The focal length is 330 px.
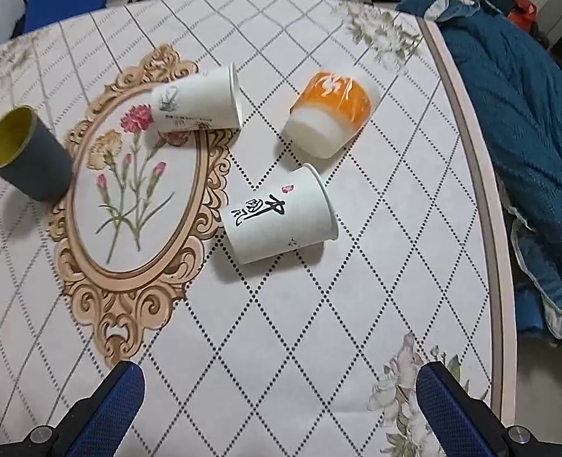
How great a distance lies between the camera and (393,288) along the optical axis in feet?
1.042

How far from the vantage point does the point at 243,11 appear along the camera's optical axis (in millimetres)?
433

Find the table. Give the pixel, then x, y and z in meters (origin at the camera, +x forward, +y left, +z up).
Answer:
[309,361], at (0.287, -0.027, -0.123)

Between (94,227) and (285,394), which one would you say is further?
(94,227)

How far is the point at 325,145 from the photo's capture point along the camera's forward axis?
1.037 ft

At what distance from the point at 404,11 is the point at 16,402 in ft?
5.953

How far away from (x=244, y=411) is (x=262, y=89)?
1.176 ft

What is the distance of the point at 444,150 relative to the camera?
38.2 centimetres

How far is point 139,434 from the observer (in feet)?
0.812

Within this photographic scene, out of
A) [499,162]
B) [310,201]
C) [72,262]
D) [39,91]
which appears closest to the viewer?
[310,201]

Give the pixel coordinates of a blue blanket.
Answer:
(559, 174)

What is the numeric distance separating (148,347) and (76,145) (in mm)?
256

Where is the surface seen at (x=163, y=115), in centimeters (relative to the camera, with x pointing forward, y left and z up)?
(30.8, 11.8, 11.8)

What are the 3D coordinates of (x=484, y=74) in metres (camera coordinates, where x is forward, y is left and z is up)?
(1.000, -0.783, 0.629)

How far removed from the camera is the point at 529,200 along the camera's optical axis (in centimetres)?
82.0

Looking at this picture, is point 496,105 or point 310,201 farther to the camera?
point 496,105

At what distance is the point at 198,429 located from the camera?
0.256m

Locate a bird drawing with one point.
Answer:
[168,99]

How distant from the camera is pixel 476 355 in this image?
0.303 m

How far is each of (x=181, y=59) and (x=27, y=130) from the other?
224 millimetres
